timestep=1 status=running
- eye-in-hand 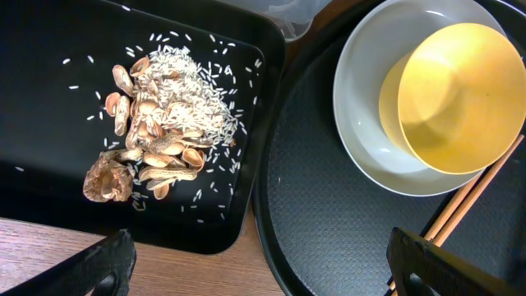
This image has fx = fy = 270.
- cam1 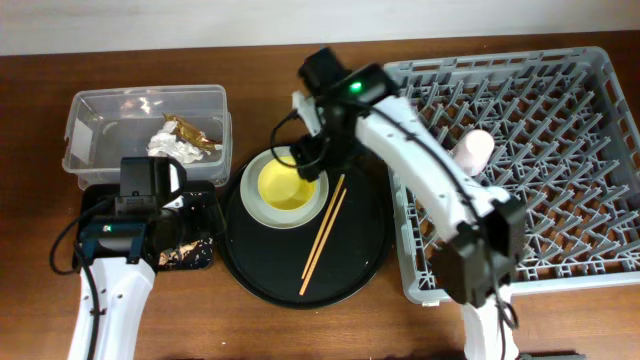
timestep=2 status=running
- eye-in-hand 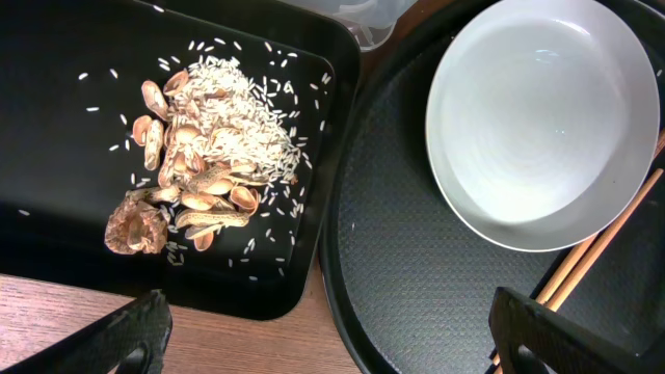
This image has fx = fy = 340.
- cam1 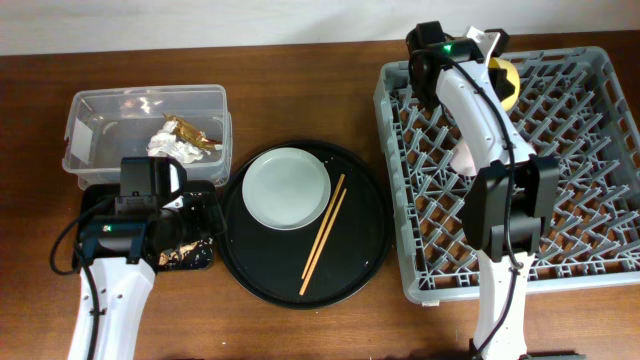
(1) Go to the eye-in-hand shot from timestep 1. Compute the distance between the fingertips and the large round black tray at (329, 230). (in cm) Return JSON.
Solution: {"estimate_cm": 18.6}
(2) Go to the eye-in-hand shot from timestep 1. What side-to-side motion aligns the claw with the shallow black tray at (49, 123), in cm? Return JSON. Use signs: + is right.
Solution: {"right_cm": -17.7}
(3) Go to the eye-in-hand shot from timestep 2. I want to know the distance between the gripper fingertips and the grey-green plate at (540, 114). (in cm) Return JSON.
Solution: {"estimate_cm": 25.1}
